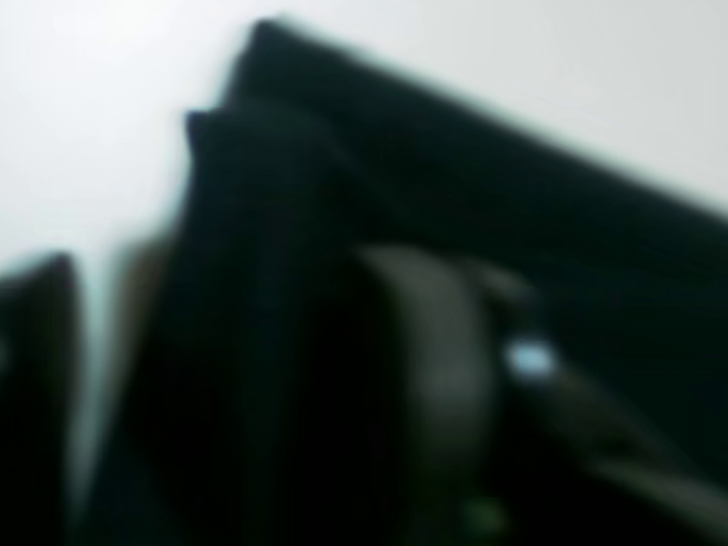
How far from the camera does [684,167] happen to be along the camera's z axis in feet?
0.572

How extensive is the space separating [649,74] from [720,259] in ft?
0.122

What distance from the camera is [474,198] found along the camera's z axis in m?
0.153

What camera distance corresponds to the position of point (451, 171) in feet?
0.502

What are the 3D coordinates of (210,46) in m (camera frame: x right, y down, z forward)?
(-0.026, -0.037, 0.147)

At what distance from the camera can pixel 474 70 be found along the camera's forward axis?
6.43 inches

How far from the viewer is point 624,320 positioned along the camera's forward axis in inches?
6.26

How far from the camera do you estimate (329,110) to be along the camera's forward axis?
0.150m

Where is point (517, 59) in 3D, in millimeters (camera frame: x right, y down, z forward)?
(26, -37, 167)

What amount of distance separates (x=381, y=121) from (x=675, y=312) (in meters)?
0.060

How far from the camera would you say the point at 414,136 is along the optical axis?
153mm

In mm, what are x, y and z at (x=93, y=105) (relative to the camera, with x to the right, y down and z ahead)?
(-43, -26, 138)

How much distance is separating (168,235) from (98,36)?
0.035 meters

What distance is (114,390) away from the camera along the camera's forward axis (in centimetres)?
12.4

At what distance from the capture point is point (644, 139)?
0.567 ft
